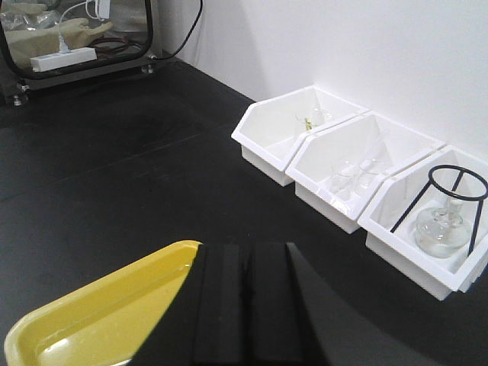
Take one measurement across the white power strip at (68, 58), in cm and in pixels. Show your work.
Physical span ≈ 17.1 cm
Edges: (32, 66), (95, 53)
Apparent span = √((95 - 32)² + (66 - 53)²) = 64 px
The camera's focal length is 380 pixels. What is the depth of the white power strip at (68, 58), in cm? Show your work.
Depth = focal length · physical span / apparent span = 380 · 17.1 / 64 = 101.5 cm
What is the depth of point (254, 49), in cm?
96.4
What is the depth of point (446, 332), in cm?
49.1
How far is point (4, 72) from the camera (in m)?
0.891
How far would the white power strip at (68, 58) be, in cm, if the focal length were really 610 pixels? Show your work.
Depth = focal length · physical span / apparent span = 610 · 17.1 / 64 = 163.0 cm
